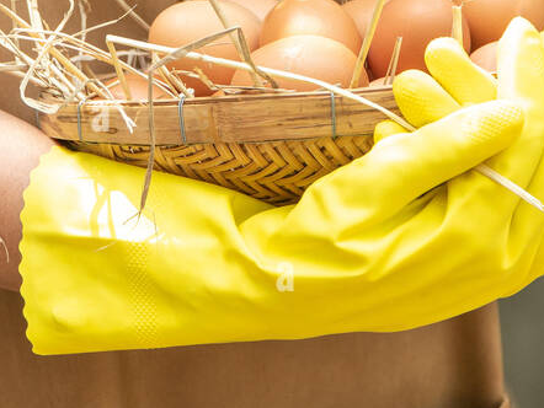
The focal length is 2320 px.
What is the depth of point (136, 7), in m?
1.11
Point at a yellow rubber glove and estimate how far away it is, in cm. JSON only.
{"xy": [303, 247], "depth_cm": 97.4}
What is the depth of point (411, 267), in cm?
97.9
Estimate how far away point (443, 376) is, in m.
1.20
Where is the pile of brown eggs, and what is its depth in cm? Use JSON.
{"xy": [345, 30], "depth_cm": 104.5}
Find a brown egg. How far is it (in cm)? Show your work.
Position in the image: (303, 62)
Endpoints: (232, 75), (368, 75)
Size in the image = 368 - 232 = 136 px
Physical size ≈ 5.9 cm
Distance = focal length × physical size / size in the image = 2320 × 5.9 / 136 = 100.6 cm
